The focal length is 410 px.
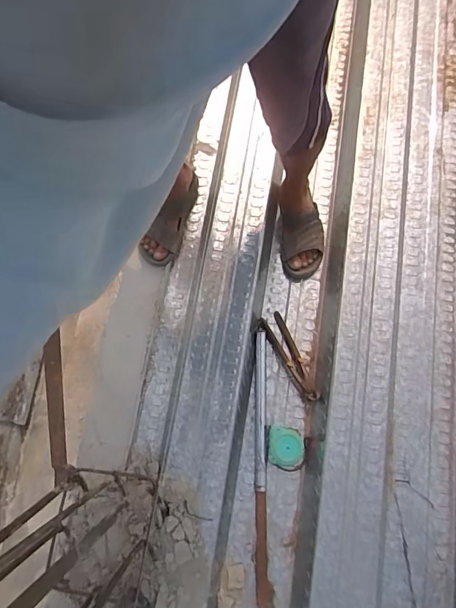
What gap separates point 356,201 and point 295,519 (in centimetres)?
77.3

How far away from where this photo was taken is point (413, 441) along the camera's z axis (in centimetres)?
94.9

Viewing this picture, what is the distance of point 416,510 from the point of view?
90.4cm

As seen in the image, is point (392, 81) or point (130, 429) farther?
point (392, 81)

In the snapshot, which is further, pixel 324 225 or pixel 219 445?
pixel 324 225

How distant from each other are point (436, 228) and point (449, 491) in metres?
0.653

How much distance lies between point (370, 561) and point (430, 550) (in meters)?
0.154

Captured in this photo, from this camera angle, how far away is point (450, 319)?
103.7cm

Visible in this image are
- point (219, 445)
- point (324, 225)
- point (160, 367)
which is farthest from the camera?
point (324, 225)

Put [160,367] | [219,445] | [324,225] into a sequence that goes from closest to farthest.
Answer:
1. [219,445]
2. [160,367]
3. [324,225]

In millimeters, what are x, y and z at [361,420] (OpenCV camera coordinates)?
(297, 260, 910)

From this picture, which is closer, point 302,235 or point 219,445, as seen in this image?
point 219,445

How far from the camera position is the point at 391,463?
931 millimetres

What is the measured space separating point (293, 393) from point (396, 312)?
0.328m

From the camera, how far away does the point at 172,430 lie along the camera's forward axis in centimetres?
91.9

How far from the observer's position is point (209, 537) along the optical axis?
32.19 inches

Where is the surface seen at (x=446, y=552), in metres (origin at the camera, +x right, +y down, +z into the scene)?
(0.471, 0.535, 0.878)

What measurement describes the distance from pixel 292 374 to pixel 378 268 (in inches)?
13.08

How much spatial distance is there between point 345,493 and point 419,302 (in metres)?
0.500

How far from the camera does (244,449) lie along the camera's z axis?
3.044 ft

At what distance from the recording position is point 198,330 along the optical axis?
3.125ft

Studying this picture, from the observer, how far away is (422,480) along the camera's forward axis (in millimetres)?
922

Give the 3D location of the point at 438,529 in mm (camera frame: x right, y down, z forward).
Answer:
(458, 492, 889)
